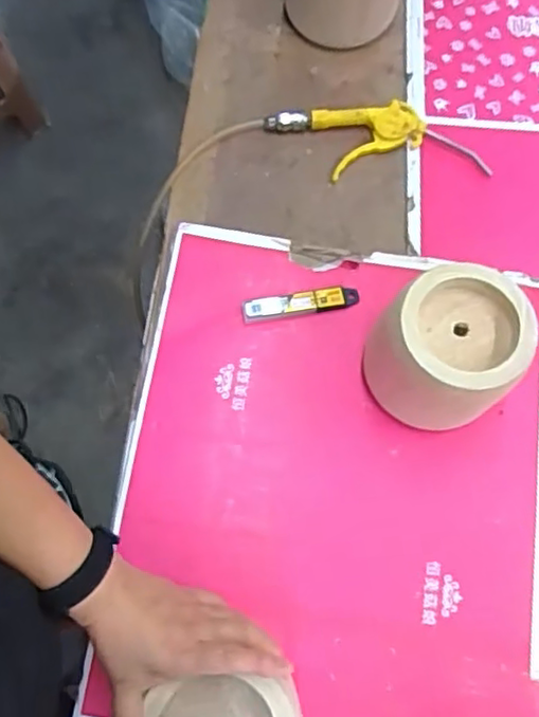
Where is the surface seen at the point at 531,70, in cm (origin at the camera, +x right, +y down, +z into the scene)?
(32.7, -36.3, 87.4)

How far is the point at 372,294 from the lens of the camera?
749mm

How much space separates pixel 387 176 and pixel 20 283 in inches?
37.05

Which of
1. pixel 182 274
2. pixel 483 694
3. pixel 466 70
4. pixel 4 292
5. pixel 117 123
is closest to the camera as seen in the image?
pixel 483 694

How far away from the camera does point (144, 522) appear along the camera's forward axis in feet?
2.175

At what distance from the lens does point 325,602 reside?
2.140ft

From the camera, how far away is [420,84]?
0.852 meters

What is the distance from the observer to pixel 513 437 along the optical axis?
70.5 cm

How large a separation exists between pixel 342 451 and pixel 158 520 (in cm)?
20.2

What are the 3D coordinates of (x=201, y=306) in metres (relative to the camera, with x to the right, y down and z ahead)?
(-0.076, -0.057, 0.725)

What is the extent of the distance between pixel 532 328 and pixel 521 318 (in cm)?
1.3

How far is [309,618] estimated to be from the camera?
0.647 metres

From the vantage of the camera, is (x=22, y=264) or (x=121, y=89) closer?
(x=22, y=264)

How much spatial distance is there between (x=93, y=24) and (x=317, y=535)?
1.479m

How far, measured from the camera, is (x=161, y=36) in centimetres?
156.5

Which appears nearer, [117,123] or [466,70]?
[466,70]

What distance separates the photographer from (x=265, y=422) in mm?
694

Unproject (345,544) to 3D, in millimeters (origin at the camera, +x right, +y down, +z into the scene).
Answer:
(75, 187, 665)

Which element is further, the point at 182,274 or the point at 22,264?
the point at 22,264

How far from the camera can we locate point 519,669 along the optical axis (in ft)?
2.077

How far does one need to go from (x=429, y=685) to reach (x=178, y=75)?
1.397 m

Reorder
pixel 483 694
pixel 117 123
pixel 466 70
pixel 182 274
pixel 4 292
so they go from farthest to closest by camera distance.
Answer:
pixel 117 123
pixel 4 292
pixel 466 70
pixel 182 274
pixel 483 694

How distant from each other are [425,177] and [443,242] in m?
0.095
